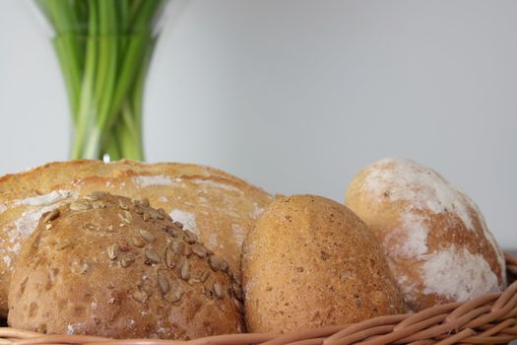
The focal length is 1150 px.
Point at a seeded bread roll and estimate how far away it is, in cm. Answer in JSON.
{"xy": [120, 276], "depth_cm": 47.7}
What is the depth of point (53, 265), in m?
0.477
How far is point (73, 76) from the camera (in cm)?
66.7
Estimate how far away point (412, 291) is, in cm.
55.2
